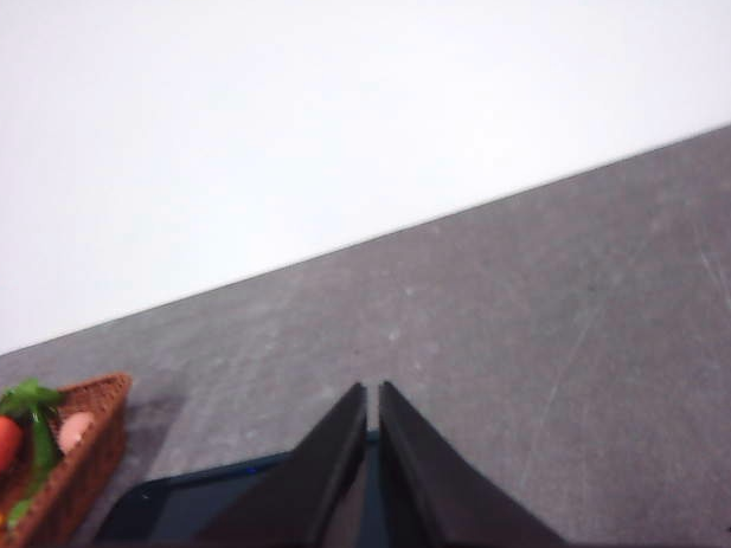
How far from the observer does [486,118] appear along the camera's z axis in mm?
695

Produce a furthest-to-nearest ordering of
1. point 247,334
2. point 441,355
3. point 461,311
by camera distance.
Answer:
point 247,334
point 461,311
point 441,355

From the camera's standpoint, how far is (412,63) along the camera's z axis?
0.67 meters

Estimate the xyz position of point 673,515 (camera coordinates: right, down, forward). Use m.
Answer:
(0.159, 0.125, 0.277)

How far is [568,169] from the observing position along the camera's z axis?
0.72 meters

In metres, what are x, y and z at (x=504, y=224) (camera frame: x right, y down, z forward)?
(0.173, -0.062, 0.665)

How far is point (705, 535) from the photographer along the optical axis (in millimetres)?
262

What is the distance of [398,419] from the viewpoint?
99 mm

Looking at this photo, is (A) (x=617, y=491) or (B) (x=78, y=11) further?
(B) (x=78, y=11)

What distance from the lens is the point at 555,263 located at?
540 millimetres

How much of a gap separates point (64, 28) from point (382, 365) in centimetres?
59.5

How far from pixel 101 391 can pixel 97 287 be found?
0.38 metres

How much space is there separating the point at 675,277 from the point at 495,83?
34.5 cm

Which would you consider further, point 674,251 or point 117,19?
point 117,19

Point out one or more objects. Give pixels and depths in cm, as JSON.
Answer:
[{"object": "black tray", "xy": [196, 508], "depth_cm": 40.2}]

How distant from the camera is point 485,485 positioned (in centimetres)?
7.8

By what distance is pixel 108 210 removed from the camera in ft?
2.59

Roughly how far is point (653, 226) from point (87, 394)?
58.4 cm
